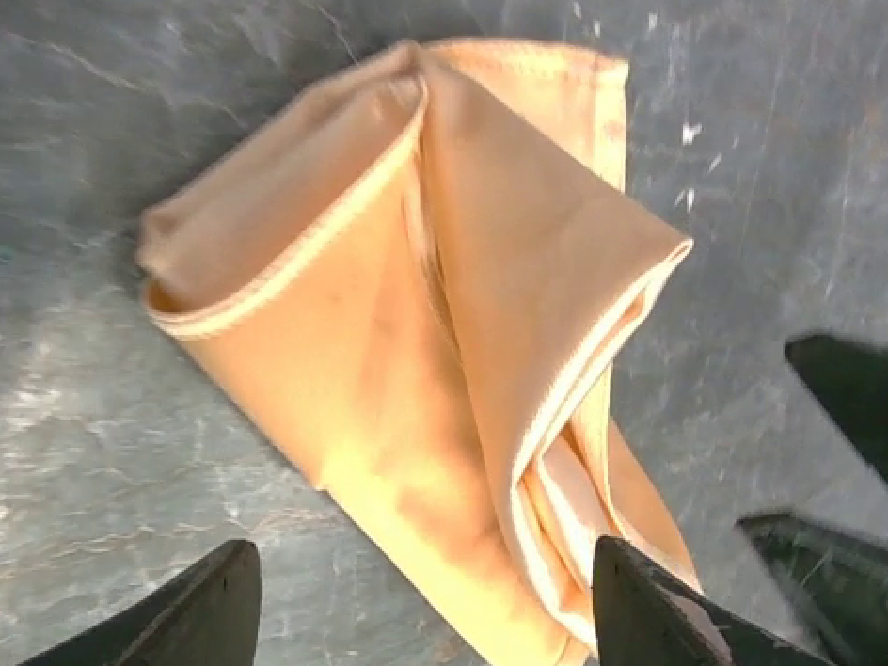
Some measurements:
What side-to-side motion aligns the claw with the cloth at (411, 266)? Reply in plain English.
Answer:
Roughly 0.3 centimetres to the left for the cloth.
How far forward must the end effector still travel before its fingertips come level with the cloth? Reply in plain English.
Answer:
That'd be 8.8 centimetres.
